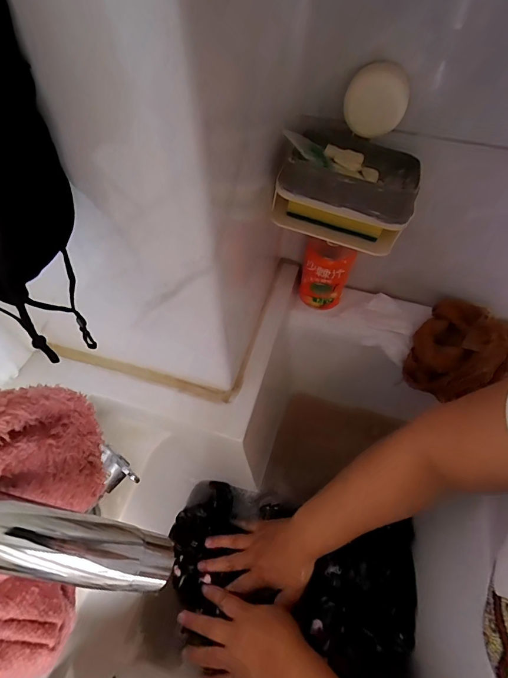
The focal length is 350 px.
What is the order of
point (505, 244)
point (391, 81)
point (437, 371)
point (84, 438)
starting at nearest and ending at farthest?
point (84, 438) < point (391, 81) < point (505, 244) < point (437, 371)

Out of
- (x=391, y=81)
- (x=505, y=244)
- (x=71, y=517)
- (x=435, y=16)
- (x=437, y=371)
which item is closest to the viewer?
(x=71, y=517)

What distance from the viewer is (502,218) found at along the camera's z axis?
0.375m

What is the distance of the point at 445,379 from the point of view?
45.4cm

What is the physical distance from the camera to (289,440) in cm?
59.7

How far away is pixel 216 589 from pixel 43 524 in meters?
0.420

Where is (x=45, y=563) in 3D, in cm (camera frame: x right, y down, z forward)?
(-7.0, 7.5, 11.9)

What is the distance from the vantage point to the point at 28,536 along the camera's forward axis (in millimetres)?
119

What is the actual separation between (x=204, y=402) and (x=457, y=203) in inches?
13.80

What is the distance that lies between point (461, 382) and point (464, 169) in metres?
0.250

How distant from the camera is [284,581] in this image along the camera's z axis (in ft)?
1.439

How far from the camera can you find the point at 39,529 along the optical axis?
121 millimetres

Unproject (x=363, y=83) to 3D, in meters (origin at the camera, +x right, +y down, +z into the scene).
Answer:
(0.086, -0.201, 0.277)

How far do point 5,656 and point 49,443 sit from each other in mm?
89

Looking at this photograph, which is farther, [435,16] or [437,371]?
[437,371]

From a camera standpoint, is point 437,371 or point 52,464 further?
point 437,371

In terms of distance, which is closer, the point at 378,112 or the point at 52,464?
the point at 52,464

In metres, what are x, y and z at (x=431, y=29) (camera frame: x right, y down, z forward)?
(0.110, -0.192, 0.219)

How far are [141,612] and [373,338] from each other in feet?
1.469

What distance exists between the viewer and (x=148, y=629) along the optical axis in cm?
41.9

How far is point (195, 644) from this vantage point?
0.422 metres

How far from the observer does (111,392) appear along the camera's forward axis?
415 mm

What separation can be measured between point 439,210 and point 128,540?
16.40 inches
